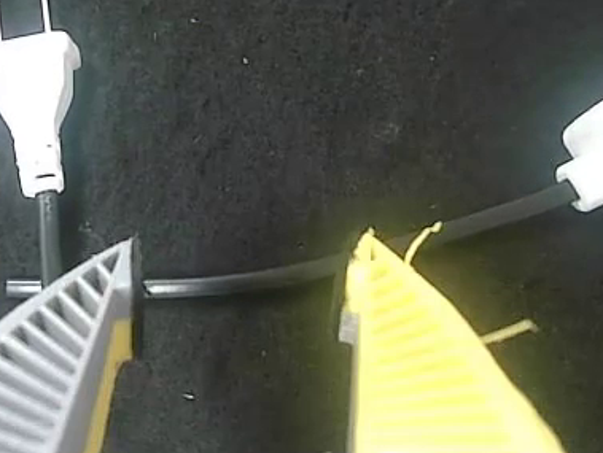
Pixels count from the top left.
**Question:** camera to the loose white two-prong plug @ (29, 92) distance pls
[a] 336mm
[b] 169mm
**Answer:** b

**Question:** How much distance separates the camera from the surface at (194, 65)?
[a] 189mm
[b] 118mm
**Answer:** a

**Question:** The surface at (592, 183) — depth?
[a] 377mm
[b] 174mm
**Answer:** b

